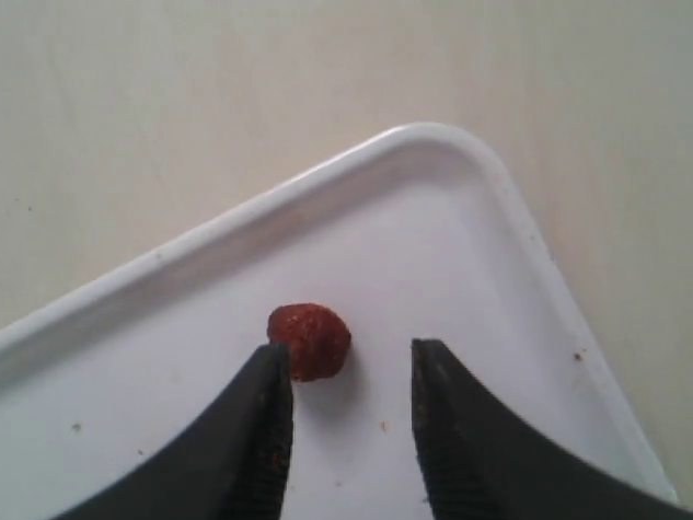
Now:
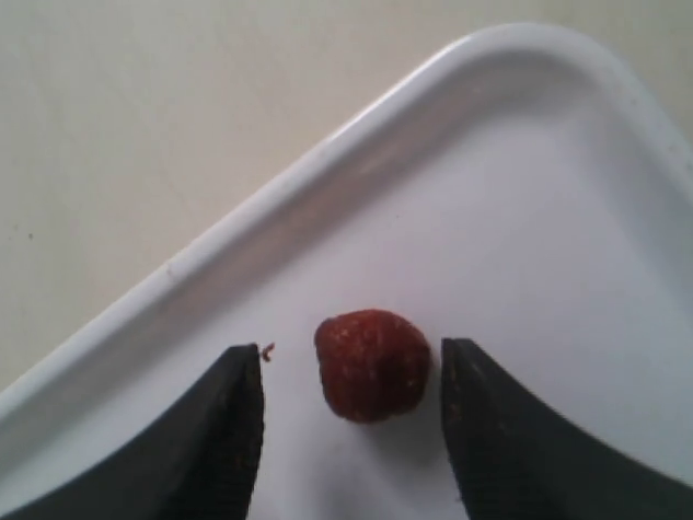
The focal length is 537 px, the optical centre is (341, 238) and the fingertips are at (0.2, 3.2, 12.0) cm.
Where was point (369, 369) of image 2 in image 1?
[310, 345]
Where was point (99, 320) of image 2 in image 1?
[94, 284]
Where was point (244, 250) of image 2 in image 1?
[222, 246]
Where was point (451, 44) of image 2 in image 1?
[392, 129]
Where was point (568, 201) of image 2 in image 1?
[455, 248]
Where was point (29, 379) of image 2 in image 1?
[27, 322]
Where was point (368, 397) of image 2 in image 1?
[307, 364]
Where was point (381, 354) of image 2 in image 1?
[319, 336]
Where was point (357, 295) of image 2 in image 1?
[301, 290]
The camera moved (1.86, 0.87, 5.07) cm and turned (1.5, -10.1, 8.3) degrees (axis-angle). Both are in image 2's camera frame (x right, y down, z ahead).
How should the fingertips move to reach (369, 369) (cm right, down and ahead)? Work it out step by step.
Match in image 1: (310, 345)
Lens distortion: small
Corrected for the turn = (310, 345) rotated by (-1.5, 10.1, -8.3) degrees = (422, 357)
Parallax in x = 422 - 369 = 53 px
Pixels from centre = 422 - 341 = 81 px
Depth = (focal length · move right - pixels from centre · move ahead) / parallax = (537 · 1.86 - 81 · 5.07) / 53 = (998.82 - 410.67) / 53 = 588.15 / 53 = 11.1 cm
Right of the camera = (x - centre x) · depth / focal length = (369 - 341) · 11.1 / 537 = 0.6 cm
Down from the camera = (y - centre y) · depth / focal length = (369 - 238) · 11.1 / 537 = 2.7 cm
From the fingertips = (right, down, depth) - fingertips = (0.6, 2.7, 11.1) - (0.2, 3.2, 12.0) = (0.4, -0.5, -0.9) cm
Between the fingers? yes
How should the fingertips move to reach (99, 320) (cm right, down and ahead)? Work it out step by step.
Match in image 1: (94, 284)
Lens distortion: small
Corrected for the turn = (94, 284) rotated by (-1.5, 10.1, -8.3) degrees = (210, 322)
Parallax in x = 210 - 99 = 111 px
Pixels from centre = 210 - 341 = -131 px
Depth = (focal length · move right - pixels from centre · move ahead) / parallax = (537 · 1.86 - (-131) · 5.07) / 111 = (998.82 - (-664.17)) / 111 = 1662.99 / 111 = 15.0 cm
Right of the camera = (x - centre x) · depth / focal length = (99 - 341) · 15.0 / 537 = -6.8 cm
Down from the camera = (y - centre y) · depth / focal length = (320 - 238) · 15.0 / 537 = 2.3 cm
From the fingertips = (right, down, depth) - fingertips = (-6.8, 2.3, 15.0) - (0.2, 3.2, 12.0) = (-7.0, -0.9, 3.0) cm
Between the fingers? no
